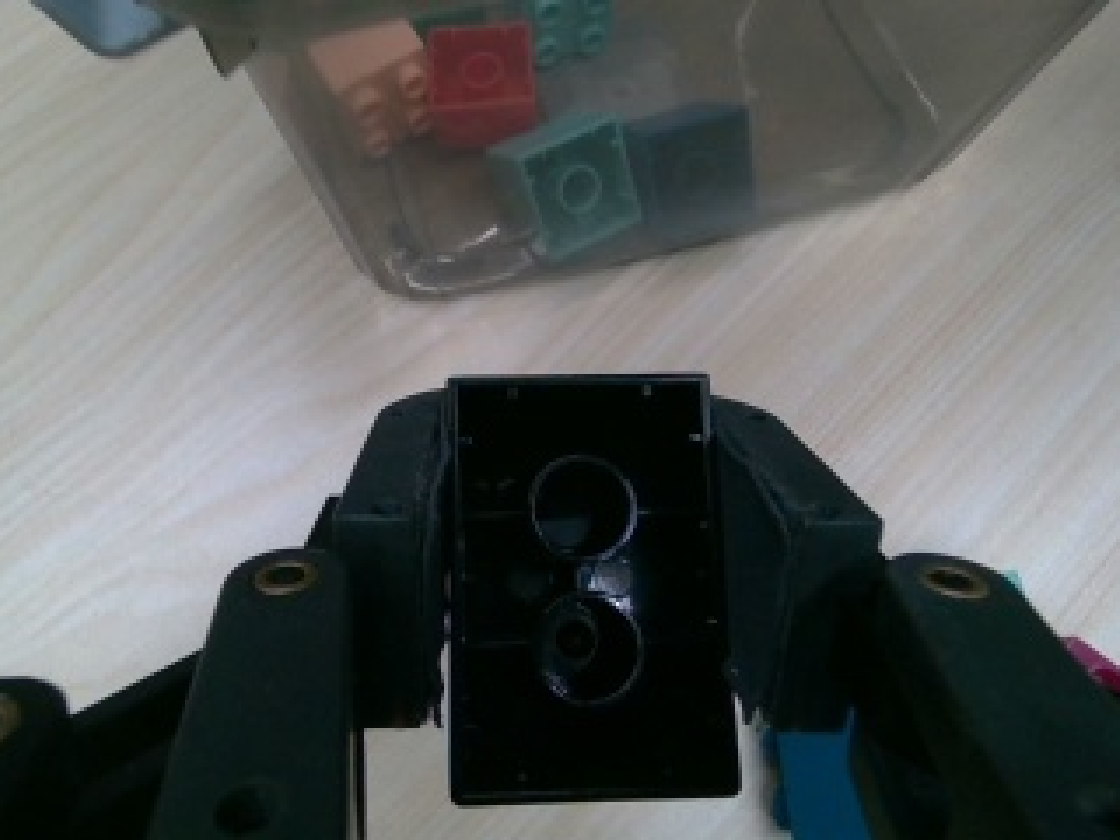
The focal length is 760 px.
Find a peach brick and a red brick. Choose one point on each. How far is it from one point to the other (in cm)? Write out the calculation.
Peach brick: at (369, 82), depth ≈ 13.9 cm
Red brick: at (484, 82), depth ≈ 14.5 cm
Offset in the image plane ≈ 2.1 cm
Depth offset = 14.5 - 13.9 = 0.6 cm
Straight-line distance = √(offset in the image plane² + depth offset²) = √(2.1² + 0.6²) = 2.2 cm
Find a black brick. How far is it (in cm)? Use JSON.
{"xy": [589, 586], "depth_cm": 9.2}
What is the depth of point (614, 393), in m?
0.095
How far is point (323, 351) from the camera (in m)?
0.229
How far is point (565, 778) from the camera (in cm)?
8.7
